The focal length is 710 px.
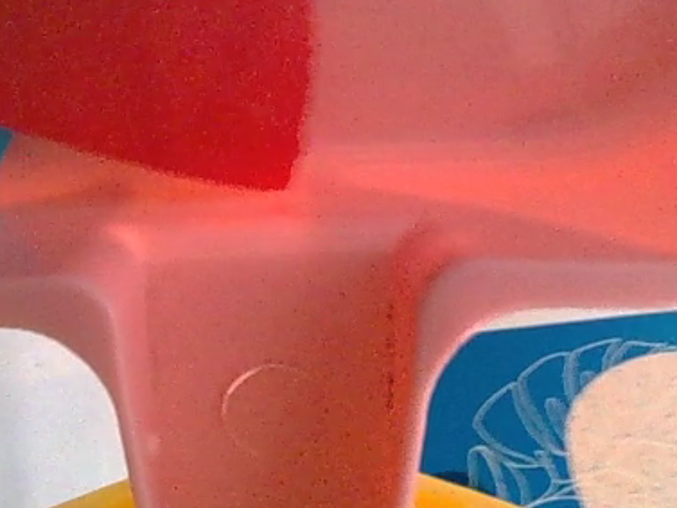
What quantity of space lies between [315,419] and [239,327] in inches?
0.45

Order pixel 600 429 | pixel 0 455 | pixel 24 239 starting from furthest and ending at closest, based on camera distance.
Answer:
1. pixel 600 429
2. pixel 0 455
3. pixel 24 239

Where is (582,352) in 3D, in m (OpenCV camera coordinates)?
(0.269, 0.109, 0.811)

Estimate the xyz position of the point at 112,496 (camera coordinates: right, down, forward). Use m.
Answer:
(-0.026, 0.028, 0.081)

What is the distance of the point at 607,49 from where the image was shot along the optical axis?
0.271 feet

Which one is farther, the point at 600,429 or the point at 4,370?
the point at 600,429

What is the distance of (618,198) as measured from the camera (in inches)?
2.82

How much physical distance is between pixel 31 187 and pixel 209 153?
20 millimetres

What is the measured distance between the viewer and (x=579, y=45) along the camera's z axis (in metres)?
0.082

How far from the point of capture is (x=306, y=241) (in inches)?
2.46

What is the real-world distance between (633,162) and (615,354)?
0.784 meters

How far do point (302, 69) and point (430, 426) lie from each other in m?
0.789

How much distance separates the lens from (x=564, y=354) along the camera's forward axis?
81.5 centimetres

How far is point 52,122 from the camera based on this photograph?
76 mm

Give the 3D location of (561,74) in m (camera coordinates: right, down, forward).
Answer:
(0.025, -0.020, 0.082)

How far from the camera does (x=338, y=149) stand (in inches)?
3.14

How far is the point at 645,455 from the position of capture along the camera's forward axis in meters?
0.775

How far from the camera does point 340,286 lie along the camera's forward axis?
6.3cm

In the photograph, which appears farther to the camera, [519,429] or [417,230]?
[519,429]

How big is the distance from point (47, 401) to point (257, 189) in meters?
0.589

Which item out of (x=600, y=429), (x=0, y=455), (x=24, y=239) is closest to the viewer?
(x=24, y=239)

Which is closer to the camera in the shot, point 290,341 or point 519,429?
point 290,341

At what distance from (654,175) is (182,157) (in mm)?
50
